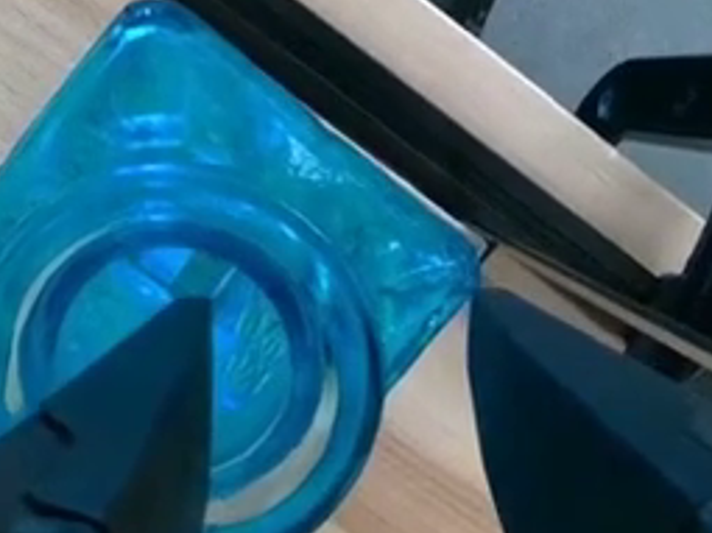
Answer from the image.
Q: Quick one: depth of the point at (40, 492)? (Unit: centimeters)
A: 6.1 centimeters
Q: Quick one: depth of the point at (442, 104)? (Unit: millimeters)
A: 250 millimeters
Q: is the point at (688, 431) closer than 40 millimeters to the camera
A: No
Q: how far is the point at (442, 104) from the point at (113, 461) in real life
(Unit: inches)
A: 7.8 inches
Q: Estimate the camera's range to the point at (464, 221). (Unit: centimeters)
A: 25.3 centimeters
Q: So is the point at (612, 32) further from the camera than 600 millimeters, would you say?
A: Yes
